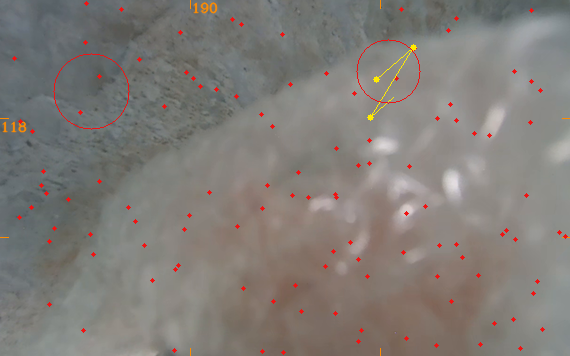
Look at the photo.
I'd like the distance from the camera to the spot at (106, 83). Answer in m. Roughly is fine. 0.10 m.
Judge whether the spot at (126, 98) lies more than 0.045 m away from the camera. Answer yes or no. Yes.
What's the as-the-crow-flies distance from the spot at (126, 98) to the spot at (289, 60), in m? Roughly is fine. 0.06 m.
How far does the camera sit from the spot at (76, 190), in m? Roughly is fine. 0.10 m.
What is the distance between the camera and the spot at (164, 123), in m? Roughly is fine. 0.11 m.
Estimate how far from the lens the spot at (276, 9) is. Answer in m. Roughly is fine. 0.12 m.
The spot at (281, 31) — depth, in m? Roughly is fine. 0.12 m.
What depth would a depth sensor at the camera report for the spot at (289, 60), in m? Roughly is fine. 0.12 m.
